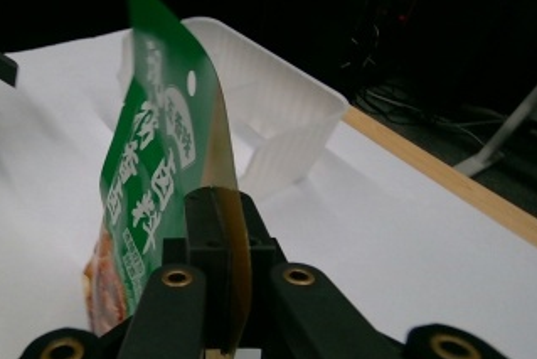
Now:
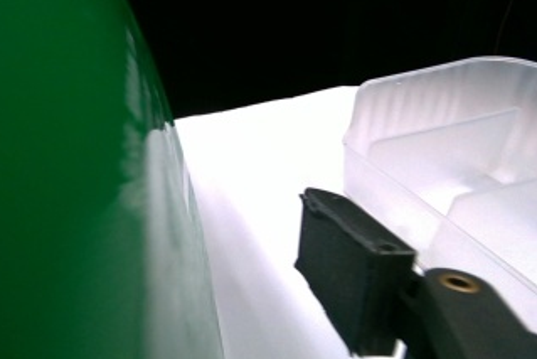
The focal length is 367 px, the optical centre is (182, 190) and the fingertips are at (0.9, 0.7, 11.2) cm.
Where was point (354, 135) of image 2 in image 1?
[125, 72]
